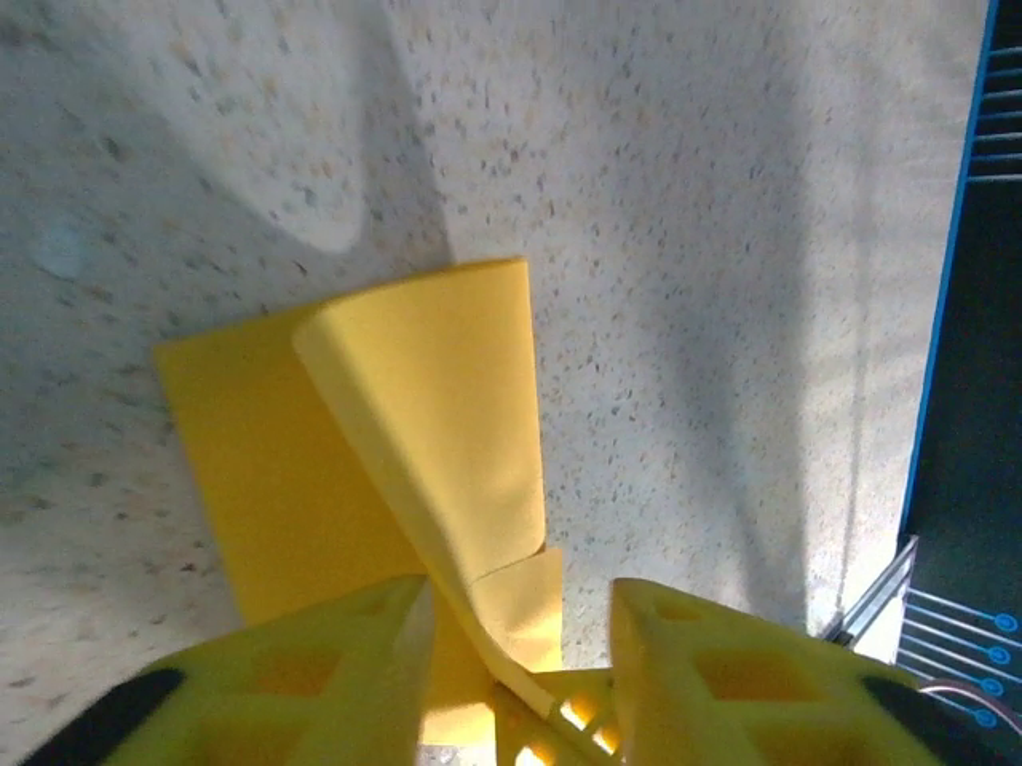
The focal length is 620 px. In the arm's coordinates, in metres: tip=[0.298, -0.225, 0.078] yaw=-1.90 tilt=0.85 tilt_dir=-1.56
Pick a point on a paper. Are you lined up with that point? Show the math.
Paper: at (431, 415)
Going straight down, the gripper lands at: (306, 492)
Offset right in the picture: about 0.035 m
Offset up in the picture: about 0.011 m
Picture right, in the arm's axes = (cos(yaw), sin(yaw)) = (cos(-1.90), sin(-1.90)) = (-0.323, -0.946)
Picture up, in the arm's axes = (-sin(yaw), cos(yaw)) = (0.946, -0.323)
Move = offset right * picture right + offset up * picture up = 0.035 * (-0.323, -0.946) + 0.011 * (0.946, -0.323) = (-0.001, -0.037) m
New position = tip + move = (0.298, -0.225) + (-0.001, -0.037) = (0.297, -0.262) m
Length of the move = sqrt((-0.001)^2 + (-0.037)^2) = 0.037 m
Lined up (within 0.02 m)? 0.037 >= 0.02, so no
